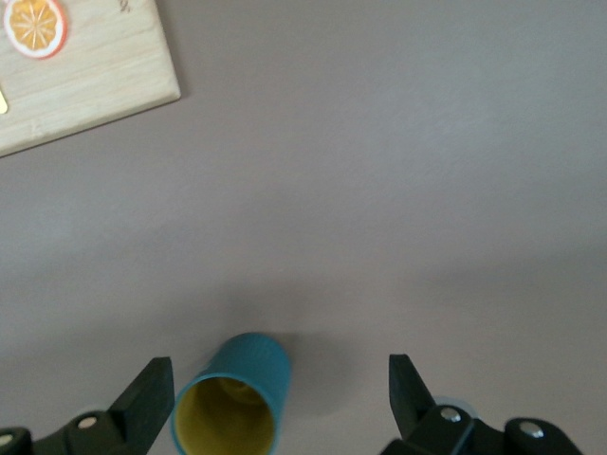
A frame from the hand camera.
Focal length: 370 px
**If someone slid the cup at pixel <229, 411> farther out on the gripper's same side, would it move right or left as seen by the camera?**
left

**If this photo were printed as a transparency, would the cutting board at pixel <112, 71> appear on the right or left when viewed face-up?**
left

